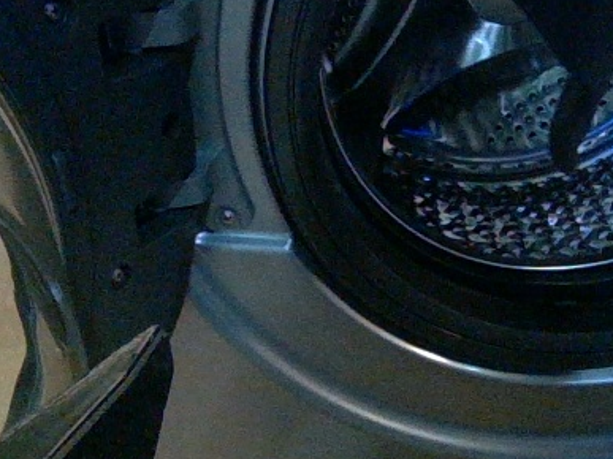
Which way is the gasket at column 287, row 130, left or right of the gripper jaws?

left

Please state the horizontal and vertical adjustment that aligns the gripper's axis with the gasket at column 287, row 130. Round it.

left 2 in, then down 2 in

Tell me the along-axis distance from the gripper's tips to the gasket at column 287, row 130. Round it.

around 9 in

